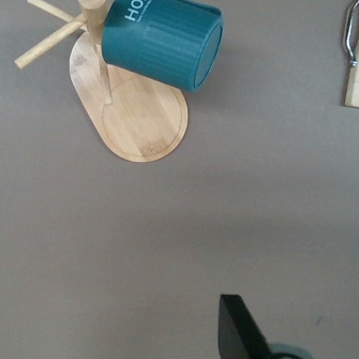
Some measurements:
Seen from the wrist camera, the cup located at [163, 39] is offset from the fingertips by 47 mm right.
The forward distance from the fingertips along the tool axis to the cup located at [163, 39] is 224 mm.
